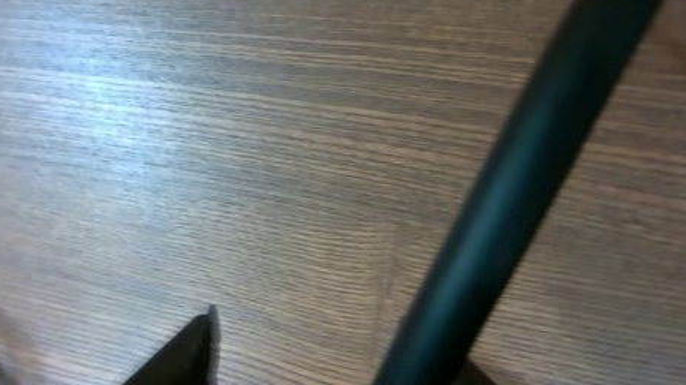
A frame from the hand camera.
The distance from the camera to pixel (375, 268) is 20.2 cm.
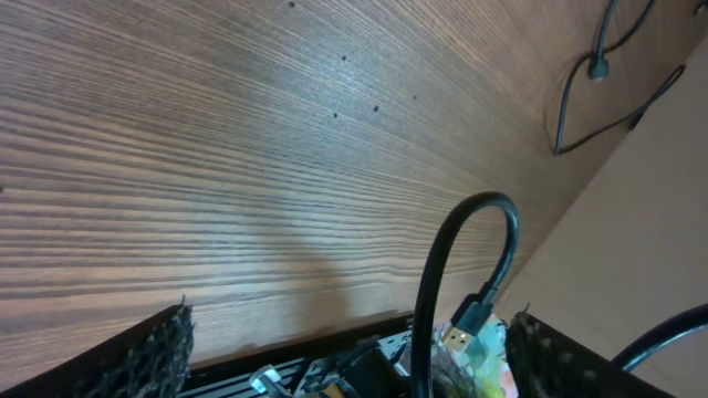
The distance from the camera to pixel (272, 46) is 20.4 cm.
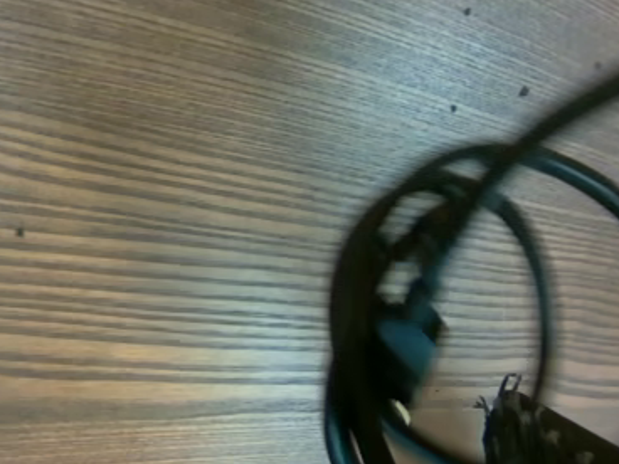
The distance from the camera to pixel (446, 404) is 36.6 cm.
